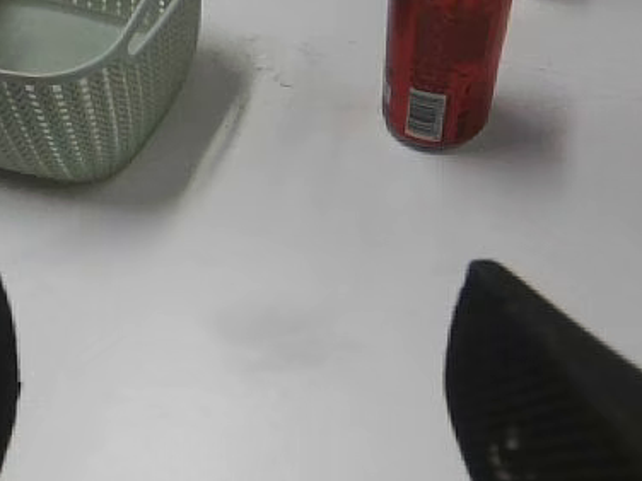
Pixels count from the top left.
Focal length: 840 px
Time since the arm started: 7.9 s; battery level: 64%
Q: Which one is more in the foreground, point (23, 16) or point (507, 229)? Format: JSON
A: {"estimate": "point (507, 229)"}
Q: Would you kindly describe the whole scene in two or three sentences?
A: The view looks down on a mostly empty, light-coloured surface. A pale green basket with a perforated side is partly visible at the top left, and a red cylindrical can stands near the top, to the right of it. Dark, blurry shapes that appear to be gripper fingers show at the lower right and left edges.
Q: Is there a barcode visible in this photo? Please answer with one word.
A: Yes
Q: How far into the scene is the basket seen at (9, 21), counting from the camera in inches? Format: JSON
A: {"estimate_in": 19.5}
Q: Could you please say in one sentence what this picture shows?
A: A pale green basket and a red can stand on a whitish surface, with dark gripper parts at the edges of the view.
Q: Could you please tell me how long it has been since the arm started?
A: It has been 7.9 s since the arm started.
